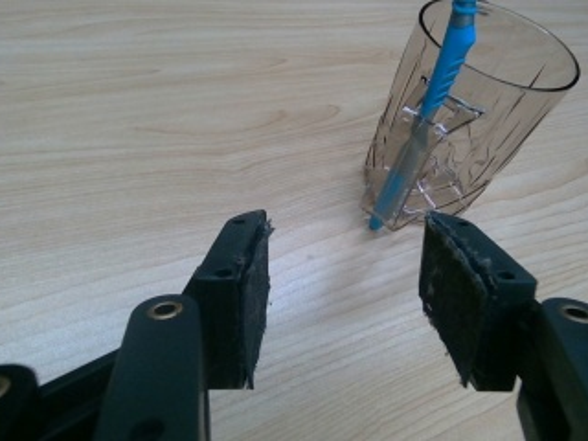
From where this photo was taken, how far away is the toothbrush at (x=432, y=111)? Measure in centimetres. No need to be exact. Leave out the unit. 16
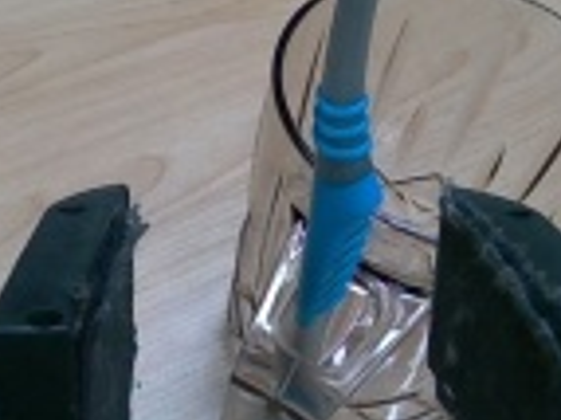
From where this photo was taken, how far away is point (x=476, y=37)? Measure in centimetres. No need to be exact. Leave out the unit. 20
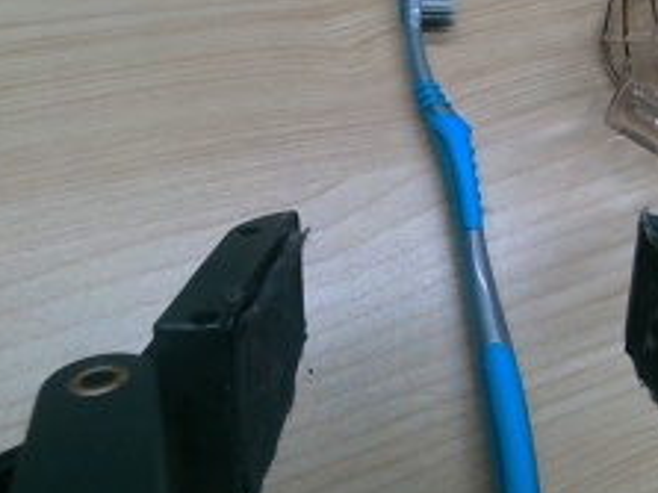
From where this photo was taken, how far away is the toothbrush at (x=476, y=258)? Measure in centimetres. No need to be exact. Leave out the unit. 16
